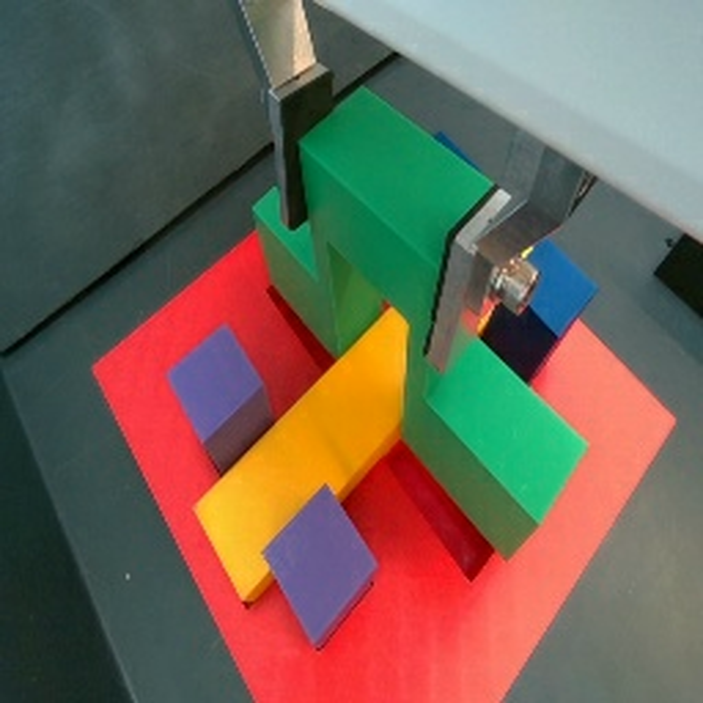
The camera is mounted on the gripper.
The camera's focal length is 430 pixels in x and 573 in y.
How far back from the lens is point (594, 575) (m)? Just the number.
0.252
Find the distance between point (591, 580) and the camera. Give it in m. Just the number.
0.251
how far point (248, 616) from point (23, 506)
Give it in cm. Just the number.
15.1
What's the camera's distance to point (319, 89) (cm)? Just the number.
14.5
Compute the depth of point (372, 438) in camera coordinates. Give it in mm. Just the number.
196
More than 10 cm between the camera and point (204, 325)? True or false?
True.
